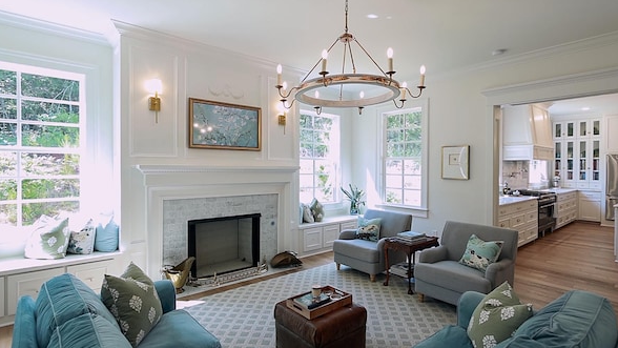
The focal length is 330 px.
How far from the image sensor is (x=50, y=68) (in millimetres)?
3713

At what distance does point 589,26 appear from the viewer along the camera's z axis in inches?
131

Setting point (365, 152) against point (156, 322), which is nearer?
point (156, 322)

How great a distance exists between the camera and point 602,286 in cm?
399

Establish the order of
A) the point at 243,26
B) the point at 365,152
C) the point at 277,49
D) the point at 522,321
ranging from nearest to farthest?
the point at 522,321 → the point at 243,26 → the point at 277,49 → the point at 365,152

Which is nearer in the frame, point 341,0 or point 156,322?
point 156,322

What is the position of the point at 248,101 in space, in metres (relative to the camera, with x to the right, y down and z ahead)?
(-0.85, -1.02, 4.64)

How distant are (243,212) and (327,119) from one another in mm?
2690

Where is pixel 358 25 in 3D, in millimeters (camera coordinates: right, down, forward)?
(522, -1542, 3384)

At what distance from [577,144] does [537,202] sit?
3.53 metres

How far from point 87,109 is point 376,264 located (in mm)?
3970

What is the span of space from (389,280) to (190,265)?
2472 millimetres

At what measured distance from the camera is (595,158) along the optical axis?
7.96m

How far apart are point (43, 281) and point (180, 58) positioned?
278cm

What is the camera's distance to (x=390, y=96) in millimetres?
3002

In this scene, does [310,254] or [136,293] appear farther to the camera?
[310,254]

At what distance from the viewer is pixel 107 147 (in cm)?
403

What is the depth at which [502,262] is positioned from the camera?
3263mm

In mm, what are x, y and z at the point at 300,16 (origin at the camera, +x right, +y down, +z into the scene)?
(-86, -1555, 3220)

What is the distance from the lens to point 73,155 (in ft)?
13.0

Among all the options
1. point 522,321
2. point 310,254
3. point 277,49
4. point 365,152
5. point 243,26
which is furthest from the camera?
point 365,152

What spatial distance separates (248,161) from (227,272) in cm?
152

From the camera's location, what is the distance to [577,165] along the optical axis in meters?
8.28
